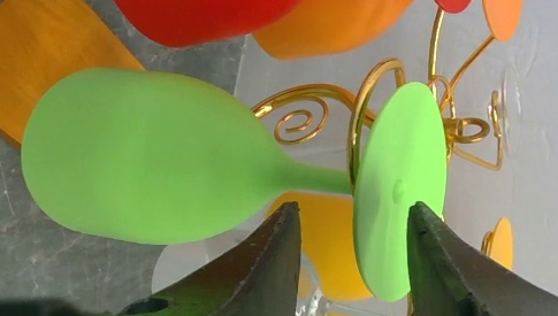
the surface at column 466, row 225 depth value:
444 millimeters.
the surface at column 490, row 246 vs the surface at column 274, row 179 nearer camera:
The surface at column 274, row 179.
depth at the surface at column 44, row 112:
234 millimeters.
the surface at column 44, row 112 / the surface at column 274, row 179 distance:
108 millimeters.
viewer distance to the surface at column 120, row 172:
209 millimeters.
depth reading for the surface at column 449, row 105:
275 millimeters.
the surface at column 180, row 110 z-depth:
211 millimeters.
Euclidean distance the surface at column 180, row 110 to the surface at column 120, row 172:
34 millimeters.
